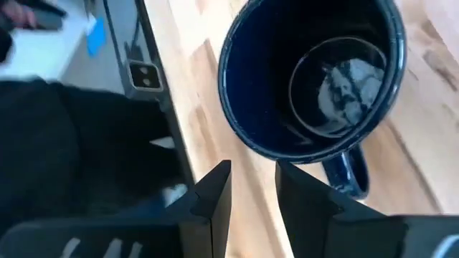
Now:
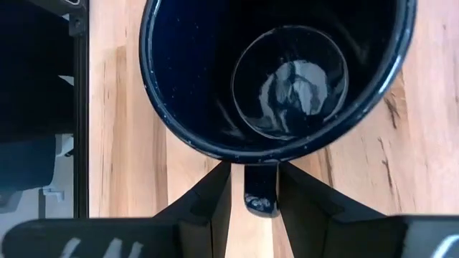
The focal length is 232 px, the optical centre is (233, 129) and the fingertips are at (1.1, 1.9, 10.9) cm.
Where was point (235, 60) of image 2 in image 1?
[286, 87]
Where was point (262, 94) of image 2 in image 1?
[322, 103]
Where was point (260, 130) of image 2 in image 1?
[326, 133]
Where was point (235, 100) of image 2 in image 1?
[300, 119]
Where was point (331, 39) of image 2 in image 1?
[357, 38]
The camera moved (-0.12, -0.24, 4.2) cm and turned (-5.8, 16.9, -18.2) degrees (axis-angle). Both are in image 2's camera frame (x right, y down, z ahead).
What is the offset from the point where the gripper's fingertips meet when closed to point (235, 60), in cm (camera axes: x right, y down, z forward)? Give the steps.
Match in image 1: (286, 87)
Lens distortion: small, but there's too little parallax to triangulate reliably
Depth by eye ≈ 15.5 cm
Right of the camera = (x - centre x) × depth / focal length = (235 - 233) × 15.5 / 232 = 0.1 cm
Down from the camera = (y - centre y) × depth / focal length = (60 - 129) × 15.5 / 232 = -4.6 cm
Offset = (right, down, depth) - fingertips = (0.1, -4.6, 15.5) - (1.1, 1.9, 10.9) = (-1.0, -6.5, 4.6) cm
Between the fingers? no
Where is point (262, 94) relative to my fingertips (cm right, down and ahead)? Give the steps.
Match in image 1: (322, 103)
Lens distortion: small
Corrected for the turn = (322, 103) rotated by (5.8, -16.9, 18.2) degrees = (258, 99)
Parallax in y = 99 - 94 = 5 px, too small to triangulate
Depth by eye ≈ 15.3 cm
Right of the camera = (x - centre x) × depth / focal length = (262 - 233) × 15.3 / 232 = 1.9 cm
Down from the camera = (y - centre y) × depth / focal length = (94 - 129) × 15.3 / 232 = -2.3 cm
Offset = (right, down, depth) - fingertips = (1.9, -2.3, 15.3) - (1.1, 1.9, 10.9) = (0.8, -4.2, 4.4) cm
Between the fingers? no
